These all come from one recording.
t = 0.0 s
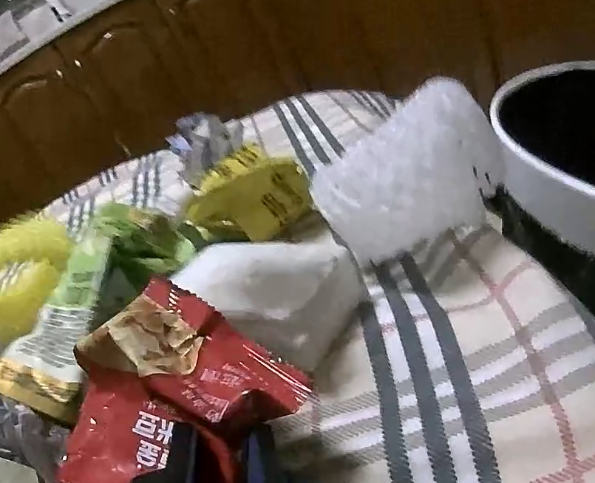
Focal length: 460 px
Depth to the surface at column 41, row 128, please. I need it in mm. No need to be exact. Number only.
1348
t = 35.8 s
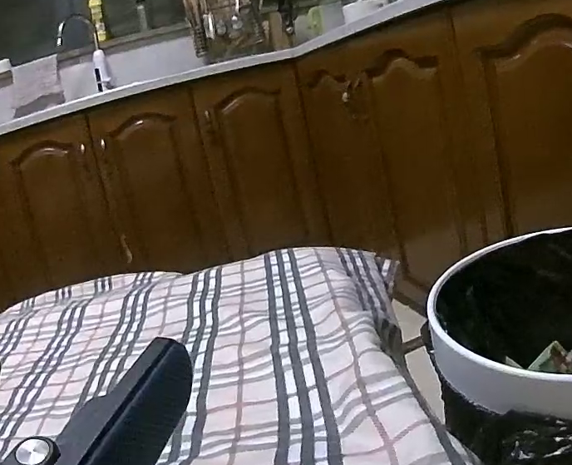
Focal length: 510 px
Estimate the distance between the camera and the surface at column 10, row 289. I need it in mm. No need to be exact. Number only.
1540
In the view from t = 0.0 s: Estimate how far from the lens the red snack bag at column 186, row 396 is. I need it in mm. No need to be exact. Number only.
119
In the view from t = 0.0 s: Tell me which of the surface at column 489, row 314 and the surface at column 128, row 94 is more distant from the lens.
surface at column 128, row 94
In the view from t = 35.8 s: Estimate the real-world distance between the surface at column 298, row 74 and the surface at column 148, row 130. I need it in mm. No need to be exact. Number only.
528
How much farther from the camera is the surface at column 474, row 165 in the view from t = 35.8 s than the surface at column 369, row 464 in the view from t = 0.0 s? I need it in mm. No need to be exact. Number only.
749
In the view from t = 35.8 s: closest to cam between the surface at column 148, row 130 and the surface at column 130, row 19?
surface at column 148, row 130
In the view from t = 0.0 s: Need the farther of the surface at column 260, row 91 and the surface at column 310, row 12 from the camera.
surface at column 260, row 91
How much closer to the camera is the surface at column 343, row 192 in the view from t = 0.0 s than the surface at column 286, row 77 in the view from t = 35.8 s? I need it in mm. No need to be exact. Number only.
1464
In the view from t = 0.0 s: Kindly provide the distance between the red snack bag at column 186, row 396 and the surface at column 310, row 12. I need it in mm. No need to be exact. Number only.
1346
